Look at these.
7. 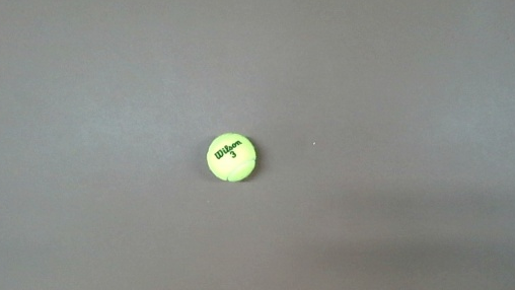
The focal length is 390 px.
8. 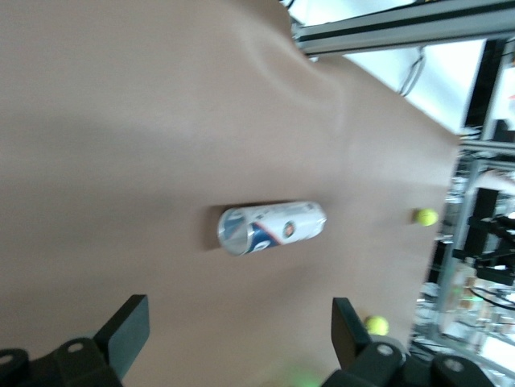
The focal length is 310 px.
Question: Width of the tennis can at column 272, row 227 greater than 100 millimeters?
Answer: No.

